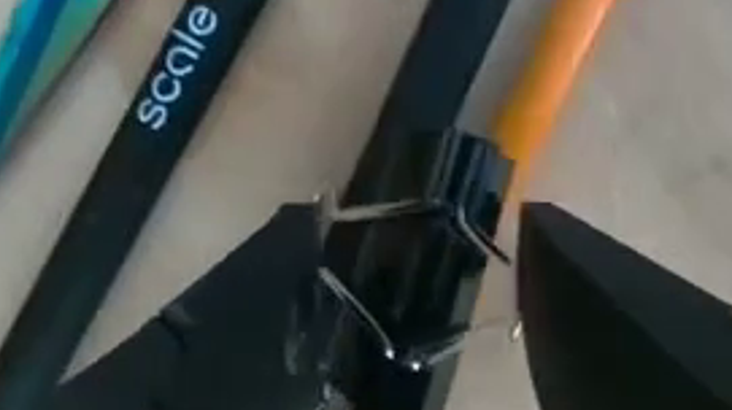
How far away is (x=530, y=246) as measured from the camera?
0.327 ft

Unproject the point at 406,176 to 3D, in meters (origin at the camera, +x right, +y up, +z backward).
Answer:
(0.005, 0.004, -0.107)

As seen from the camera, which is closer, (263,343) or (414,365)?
(263,343)

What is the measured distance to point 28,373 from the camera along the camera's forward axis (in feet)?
0.423

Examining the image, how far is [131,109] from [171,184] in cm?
1.3

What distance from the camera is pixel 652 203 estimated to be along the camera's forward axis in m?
0.123

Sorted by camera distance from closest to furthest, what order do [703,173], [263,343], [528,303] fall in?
[263,343] < [528,303] < [703,173]

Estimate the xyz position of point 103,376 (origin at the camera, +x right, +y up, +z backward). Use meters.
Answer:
(-0.019, -0.012, -0.066)

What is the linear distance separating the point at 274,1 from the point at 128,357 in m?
0.069

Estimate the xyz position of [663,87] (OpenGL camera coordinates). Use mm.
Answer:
(41, 16, -121)

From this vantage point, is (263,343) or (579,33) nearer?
(263,343)

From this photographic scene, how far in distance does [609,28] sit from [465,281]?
0.043m

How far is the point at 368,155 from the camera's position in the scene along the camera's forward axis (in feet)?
0.390

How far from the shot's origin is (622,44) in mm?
121

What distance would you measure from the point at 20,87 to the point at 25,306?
31mm

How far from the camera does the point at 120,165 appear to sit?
12.2cm

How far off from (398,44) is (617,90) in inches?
1.22

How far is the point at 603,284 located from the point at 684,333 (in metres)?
0.010

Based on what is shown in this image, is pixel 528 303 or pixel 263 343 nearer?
pixel 263 343

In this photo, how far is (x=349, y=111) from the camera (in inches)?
4.93

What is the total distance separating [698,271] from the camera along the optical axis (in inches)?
4.89

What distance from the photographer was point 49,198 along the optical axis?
0.131 meters

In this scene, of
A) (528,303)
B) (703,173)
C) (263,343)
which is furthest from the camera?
(703,173)
